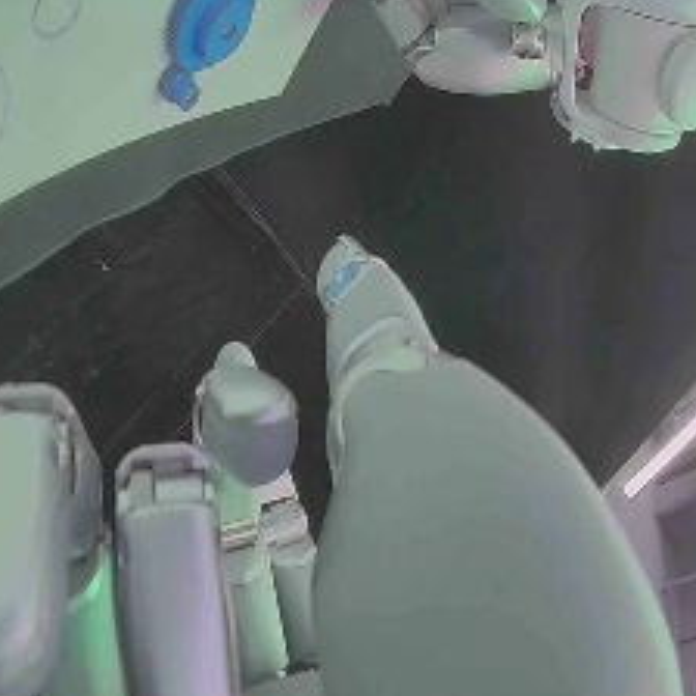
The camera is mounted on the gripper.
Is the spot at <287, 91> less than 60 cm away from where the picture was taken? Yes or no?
yes
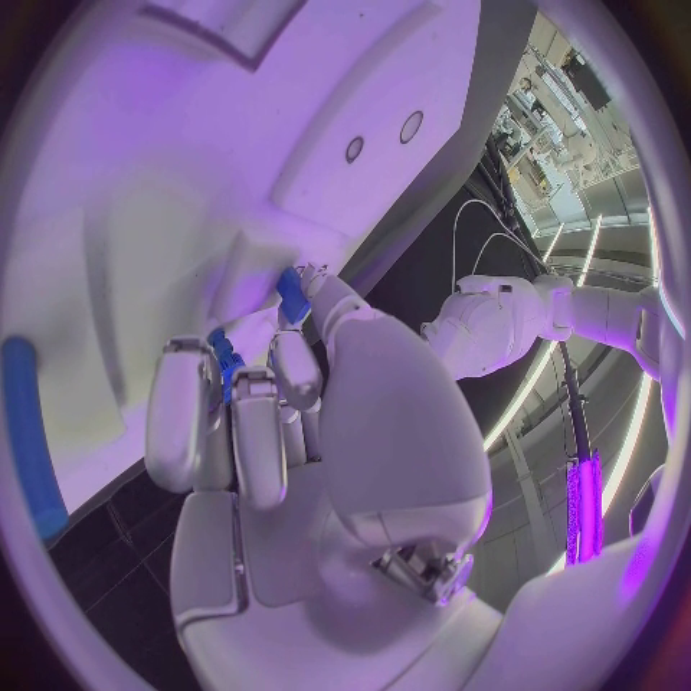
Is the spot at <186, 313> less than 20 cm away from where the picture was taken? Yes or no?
yes
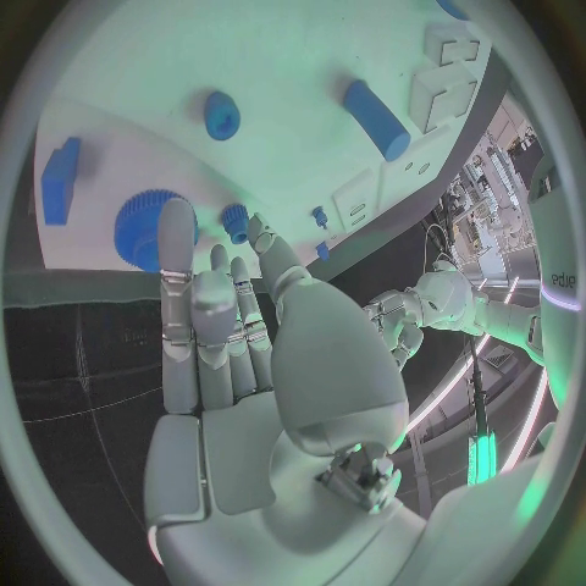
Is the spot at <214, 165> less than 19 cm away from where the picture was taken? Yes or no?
yes
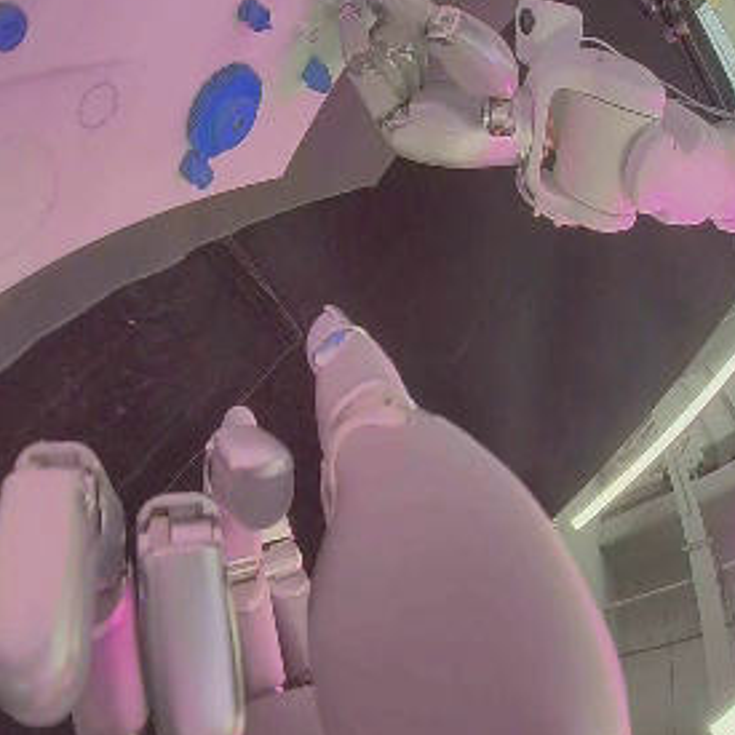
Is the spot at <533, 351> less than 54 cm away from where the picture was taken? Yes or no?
no
